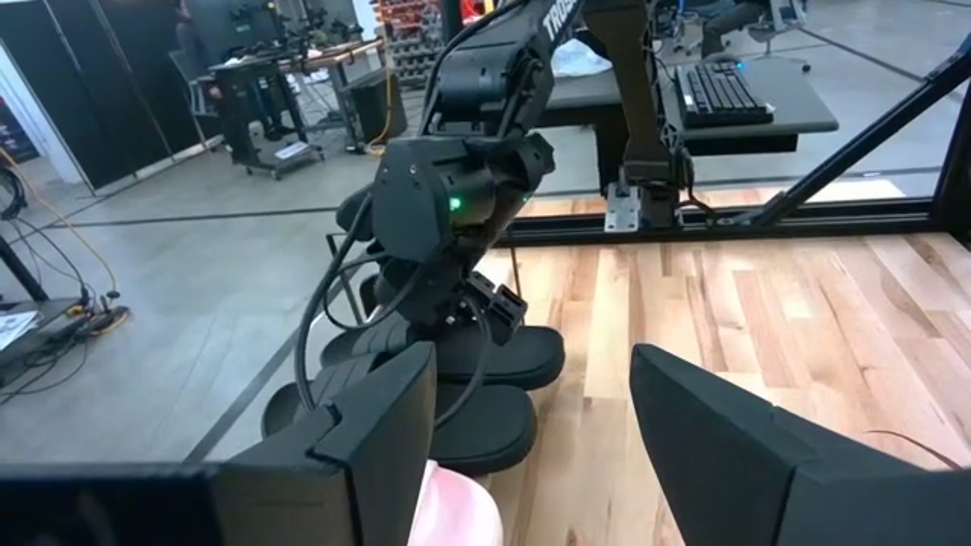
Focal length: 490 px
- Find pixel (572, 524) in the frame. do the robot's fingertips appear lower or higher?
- The robot's fingertips are higher in the frame.
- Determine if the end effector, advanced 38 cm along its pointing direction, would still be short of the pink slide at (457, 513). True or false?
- False
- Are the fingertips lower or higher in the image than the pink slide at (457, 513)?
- In the image, the fingertips appear higher than the pink slide at (457, 513).
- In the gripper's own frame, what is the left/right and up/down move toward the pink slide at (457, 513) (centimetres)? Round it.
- The move is 3 cm to the left and 22 cm down.
